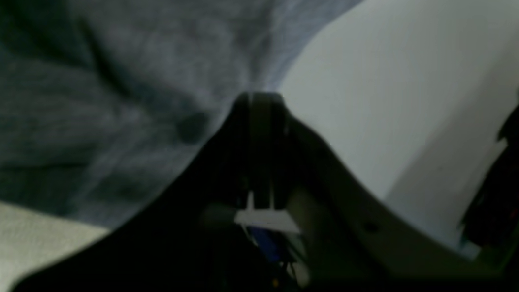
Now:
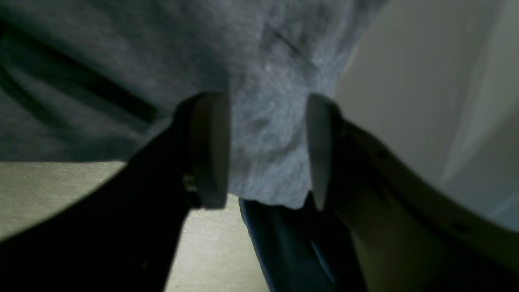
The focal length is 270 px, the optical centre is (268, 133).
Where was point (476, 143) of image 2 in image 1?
[393, 167]
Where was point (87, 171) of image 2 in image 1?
out of view
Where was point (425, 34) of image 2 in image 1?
[370, 52]
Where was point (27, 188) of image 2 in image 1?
out of view
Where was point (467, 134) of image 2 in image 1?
[387, 159]
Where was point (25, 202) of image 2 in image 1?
out of view
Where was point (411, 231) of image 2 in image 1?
on the gripper
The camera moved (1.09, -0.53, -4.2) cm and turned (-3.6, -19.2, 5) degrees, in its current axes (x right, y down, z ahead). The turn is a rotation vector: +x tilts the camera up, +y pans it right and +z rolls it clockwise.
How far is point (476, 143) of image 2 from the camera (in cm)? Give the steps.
Same point in image 1: (393, 167)
Lens distortion: small
With the camera's turn undone = (393, 167) rotated by (3.6, 19.2, -5) degrees = (530, 138)
Disparity in x = 530 - 476 = 54 px
Pixels from centre = 530 - 268 = 262 px
Depth = (focal length · move right - pixels from centre · move ahead) / disparity = (270 · 1.09 - 262 · (-4.2)) / 54 = (294.3 - (-1100.4)) / 54 = 1394.7 / 54 = 25.8 cm
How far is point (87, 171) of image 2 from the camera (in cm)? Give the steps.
Same point in image 1: out of view, so can't triangulate
Depth by eye ≈ 86.4 cm
